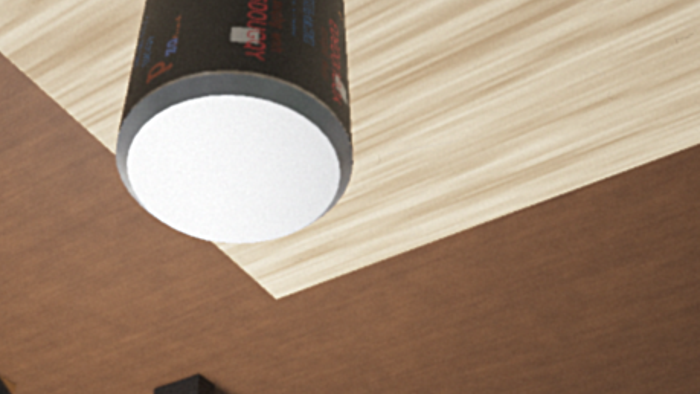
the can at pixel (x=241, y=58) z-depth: 211 millimetres
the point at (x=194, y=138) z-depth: 218 millimetres
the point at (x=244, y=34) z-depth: 217 millimetres
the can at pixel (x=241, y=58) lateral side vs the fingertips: left
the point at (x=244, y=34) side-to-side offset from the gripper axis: 23 millimetres to the left
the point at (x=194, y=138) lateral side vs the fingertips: left
